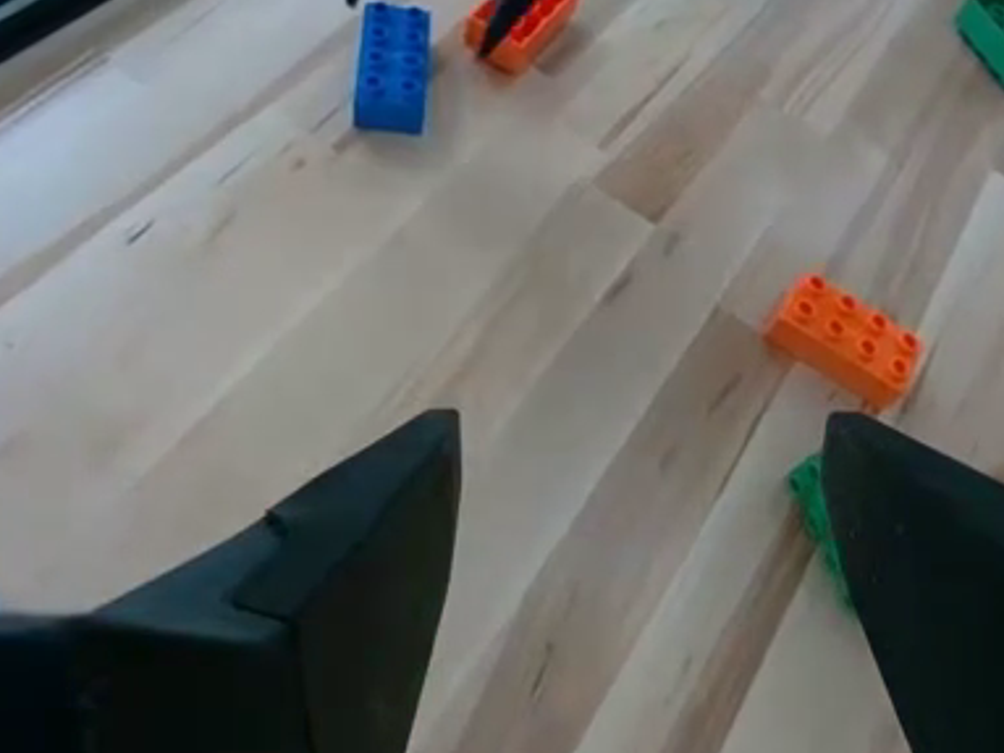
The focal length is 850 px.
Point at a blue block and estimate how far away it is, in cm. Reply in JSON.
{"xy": [391, 80], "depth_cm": 38.9}
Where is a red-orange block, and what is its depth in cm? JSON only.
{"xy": [832, 334], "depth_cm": 36.9}
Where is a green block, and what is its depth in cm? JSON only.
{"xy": [1002, 35], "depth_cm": 50.8}
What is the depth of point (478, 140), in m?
0.41
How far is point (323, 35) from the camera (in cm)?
41.6
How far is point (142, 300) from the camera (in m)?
0.33
